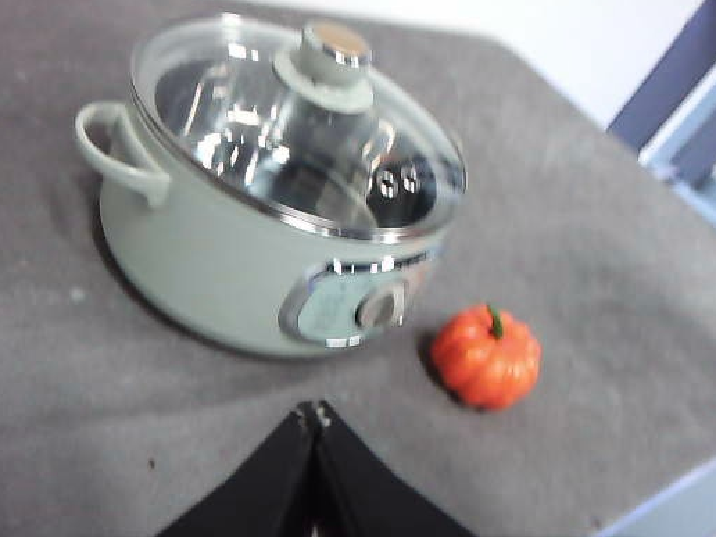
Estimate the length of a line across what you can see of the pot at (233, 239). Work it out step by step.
True size ~ 24.6 cm
Opposite edges: (140, 47), (398, 325)
Apparent size = sqrt((398 - 140)**2 + (325 - 47)**2) = 379 px
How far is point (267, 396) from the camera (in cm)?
43.1
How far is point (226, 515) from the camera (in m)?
0.085
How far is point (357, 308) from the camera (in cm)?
39.5
